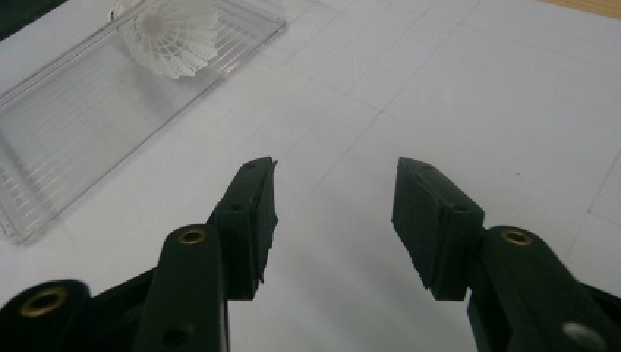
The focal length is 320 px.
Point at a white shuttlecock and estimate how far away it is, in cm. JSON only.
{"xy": [175, 33], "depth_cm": 24.2}
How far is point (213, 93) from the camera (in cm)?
24.5
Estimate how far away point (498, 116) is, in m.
0.193
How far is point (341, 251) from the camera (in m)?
0.166
